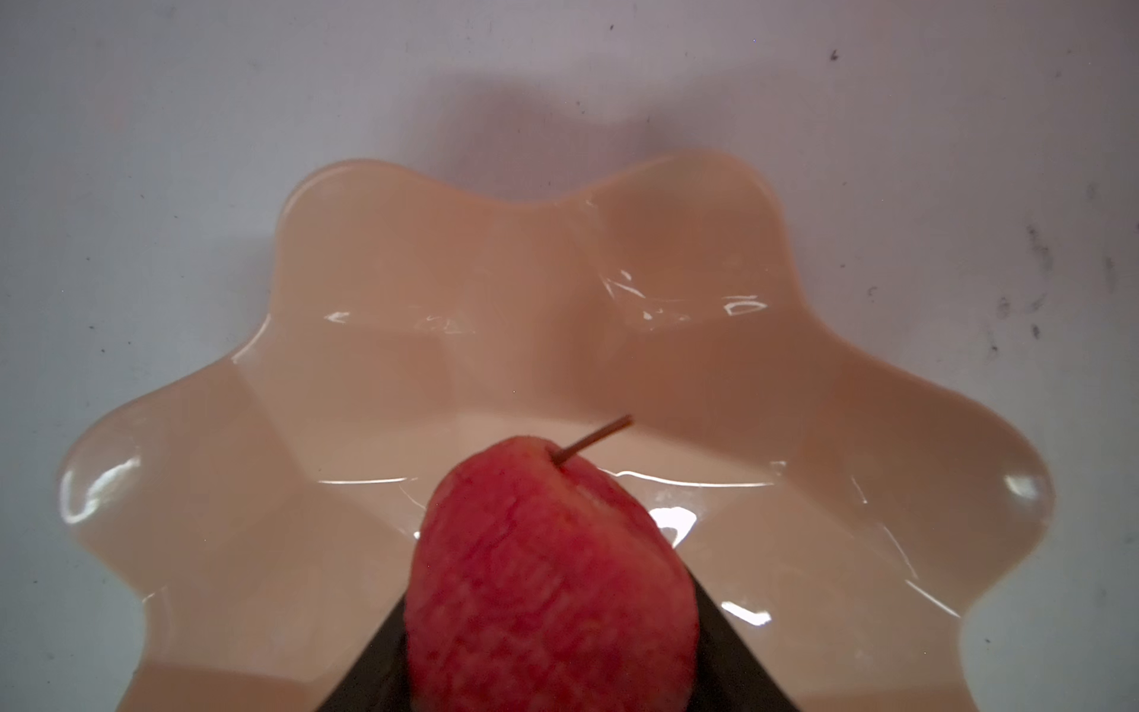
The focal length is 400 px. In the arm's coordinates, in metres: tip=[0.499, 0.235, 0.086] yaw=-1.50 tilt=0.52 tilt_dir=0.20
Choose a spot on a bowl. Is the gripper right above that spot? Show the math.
Bowl: at (381, 381)
Going straight down, the gripper lands at: (544, 581)
Error right in the picture: about -0.057 m
Error up in the picture: about 0.043 m
Picture right, in the arm's axes = (cos(yaw), sin(yaw)) = (cos(-1.50), sin(-1.50)) = (0.071, -0.997)
Picture up, in the arm's axes = (-sin(yaw), cos(yaw)) = (0.997, 0.071)
Move = error right * picture right + error up * picture up = -0.057 * (0.071, -0.997) + 0.043 * (0.997, 0.071) = (0.039, 0.060) m
Target = tip + move = (0.499, 0.235) + (0.039, 0.060) = (0.538, 0.295) m
Length of the move = sqrt(0.039^2 + 0.060^2) = 0.072 m
Lined up (within 0.02 m)? 0.072 >= 0.02, so no
